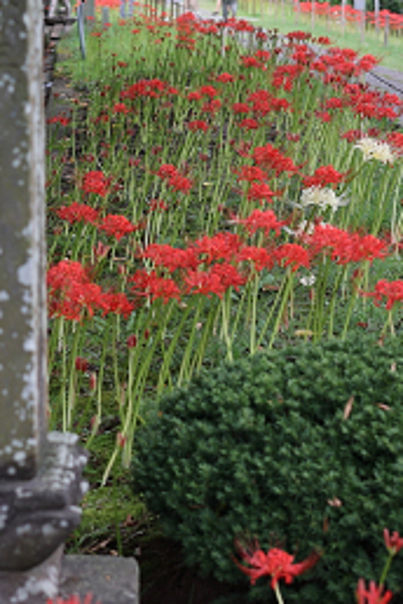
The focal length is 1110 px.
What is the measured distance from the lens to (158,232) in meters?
6.17

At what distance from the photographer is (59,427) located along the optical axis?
4120 millimetres

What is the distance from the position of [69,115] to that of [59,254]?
3.12m

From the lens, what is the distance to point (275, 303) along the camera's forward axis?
17.4 ft

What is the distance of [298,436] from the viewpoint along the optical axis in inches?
117

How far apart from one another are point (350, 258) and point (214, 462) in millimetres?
946

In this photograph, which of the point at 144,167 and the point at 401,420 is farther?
the point at 144,167

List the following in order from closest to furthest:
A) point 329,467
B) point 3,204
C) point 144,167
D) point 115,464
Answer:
point 3,204 → point 329,467 → point 115,464 → point 144,167

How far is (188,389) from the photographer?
324 cm

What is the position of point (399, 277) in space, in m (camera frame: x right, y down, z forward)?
(0.97, -0.13, 5.61)

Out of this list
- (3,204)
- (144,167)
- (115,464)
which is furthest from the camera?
(144,167)

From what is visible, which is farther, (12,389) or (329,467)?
(329,467)

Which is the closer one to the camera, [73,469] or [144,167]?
[73,469]

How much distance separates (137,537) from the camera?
3.38 metres

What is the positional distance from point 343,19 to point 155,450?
1926cm

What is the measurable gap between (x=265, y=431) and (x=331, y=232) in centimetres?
89

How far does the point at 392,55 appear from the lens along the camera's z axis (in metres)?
18.7

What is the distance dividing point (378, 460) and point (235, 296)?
2331 mm

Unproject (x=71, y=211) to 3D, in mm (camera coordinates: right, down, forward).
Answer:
(-487, -336, 4150)

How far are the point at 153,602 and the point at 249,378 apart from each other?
651mm

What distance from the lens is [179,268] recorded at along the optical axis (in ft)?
11.7

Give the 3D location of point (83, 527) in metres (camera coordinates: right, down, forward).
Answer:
(-0.36, 0.67, 3.41)

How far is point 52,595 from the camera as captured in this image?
2.19 metres
